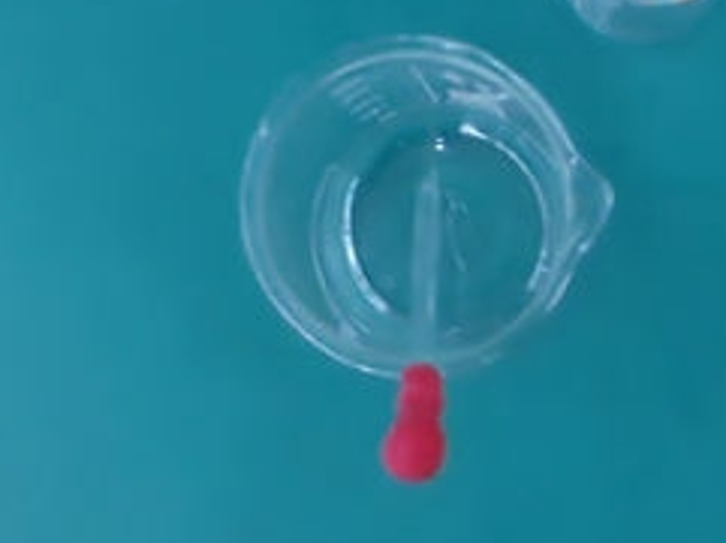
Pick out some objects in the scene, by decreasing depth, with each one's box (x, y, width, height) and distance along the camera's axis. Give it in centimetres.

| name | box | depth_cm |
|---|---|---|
| small glass beaker | [241, 36, 371, 338] | 45.7 |
| red-bulb dropper | [383, 365, 63, 118] | 30.4 |

